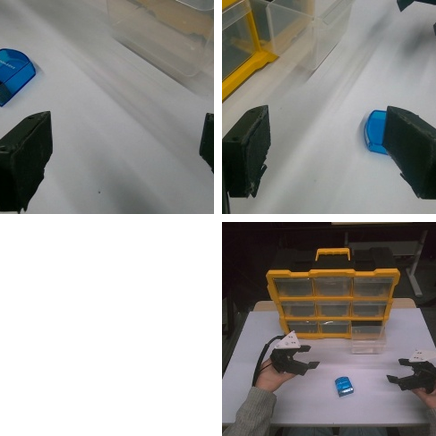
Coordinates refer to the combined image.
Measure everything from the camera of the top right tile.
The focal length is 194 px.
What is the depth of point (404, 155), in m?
0.085
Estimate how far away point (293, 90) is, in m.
0.282
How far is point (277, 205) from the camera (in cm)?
19.5
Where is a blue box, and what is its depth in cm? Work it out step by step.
Position in the image: (375, 131)
Opposite edges: (375, 110), (376, 151)
Apparent span = sqrt((376 - 375)**2 + (151 - 110)**2) = 41 px
Actual span ~ 5.1 cm
Depth = focal length * actual span / apparent span = 194 * 5.1 / 41 = 24.1 cm
